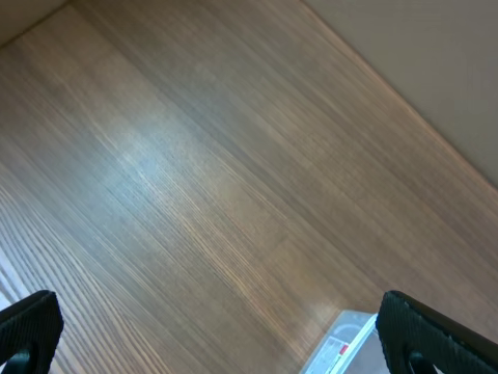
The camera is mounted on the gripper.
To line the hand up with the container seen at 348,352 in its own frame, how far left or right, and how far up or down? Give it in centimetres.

12.9 cm to the right, 23.0 cm down.

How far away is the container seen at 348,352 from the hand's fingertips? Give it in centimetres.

30.9 cm.

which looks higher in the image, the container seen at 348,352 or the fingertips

The fingertips.

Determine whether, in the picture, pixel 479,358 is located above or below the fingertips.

Below.

